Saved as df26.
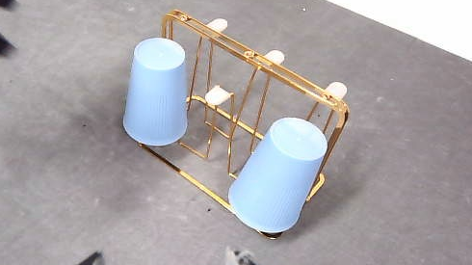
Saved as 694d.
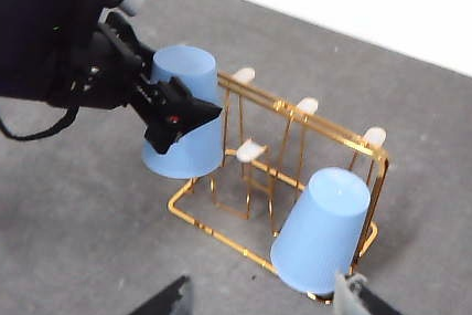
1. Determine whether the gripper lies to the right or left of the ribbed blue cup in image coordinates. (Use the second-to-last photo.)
Right
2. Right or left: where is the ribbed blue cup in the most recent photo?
Right
